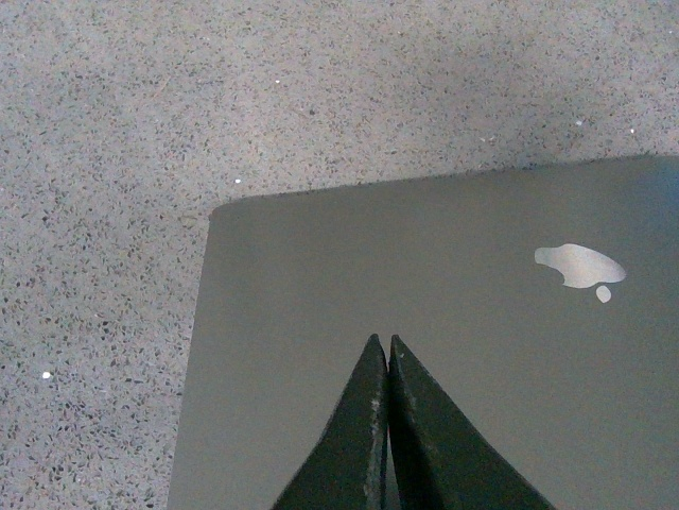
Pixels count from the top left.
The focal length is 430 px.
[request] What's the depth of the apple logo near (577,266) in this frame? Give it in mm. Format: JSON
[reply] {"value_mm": 242}
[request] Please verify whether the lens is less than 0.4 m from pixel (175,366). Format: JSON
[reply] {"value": true}
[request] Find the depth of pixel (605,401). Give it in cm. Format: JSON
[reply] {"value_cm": 21.2}
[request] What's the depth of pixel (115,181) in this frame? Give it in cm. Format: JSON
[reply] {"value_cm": 24.0}
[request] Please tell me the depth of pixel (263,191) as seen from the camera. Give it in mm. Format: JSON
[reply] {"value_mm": 247}
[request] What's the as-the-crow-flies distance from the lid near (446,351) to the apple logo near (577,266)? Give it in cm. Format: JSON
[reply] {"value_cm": 9.6}
